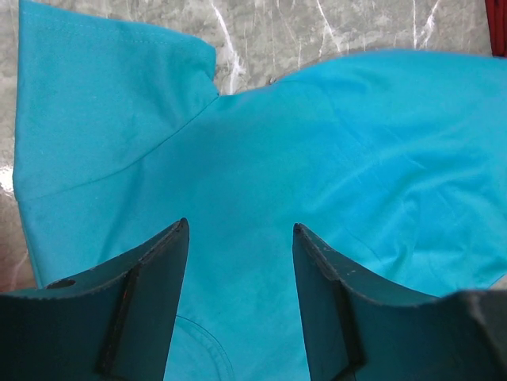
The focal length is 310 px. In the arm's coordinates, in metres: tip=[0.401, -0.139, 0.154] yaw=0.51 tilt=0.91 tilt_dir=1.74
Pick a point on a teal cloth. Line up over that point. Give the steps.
Teal cloth: at (377, 150)
Going straight down, the gripper lands at: (185, 206)
Error right in the picture: about 0.216 m
Error up in the picture: about 0.058 m
Picture right, in the arm's axes = (cos(yaw), sin(yaw)) = (cos(0.51), sin(0.51)) = (0.873, 0.488)
Picture up, in the arm's axes = (-sin(yaw), cos(yaw)) = (-0.488, 0.873)
Move = error right * picture right + error up * picture up = 0.216 * (0.873, 0.488) + 0.058 * (-0.488, 0.873) = (0.160, 0.156) m
New position = tip + move = (0.401, -0.139) + (0.160, 0.156) = (0.561, 0.017) m
Length of the move = sqrt(0.160^2 + 0.156^2) = 0.223 m
Lined up before the move (within 0.02 m)? 0.223 >= 0.02, so no
